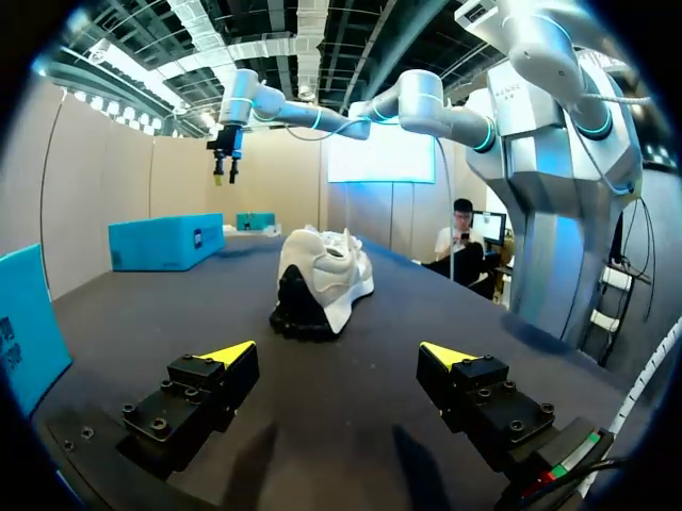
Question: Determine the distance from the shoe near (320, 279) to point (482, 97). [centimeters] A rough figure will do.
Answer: 77 cm

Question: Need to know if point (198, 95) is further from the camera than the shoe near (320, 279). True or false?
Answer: True

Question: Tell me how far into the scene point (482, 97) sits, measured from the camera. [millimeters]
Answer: 474 mm

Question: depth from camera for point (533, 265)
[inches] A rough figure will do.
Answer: 18 in

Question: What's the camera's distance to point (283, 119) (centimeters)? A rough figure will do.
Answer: 68 cm

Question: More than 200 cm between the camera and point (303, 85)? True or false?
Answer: True

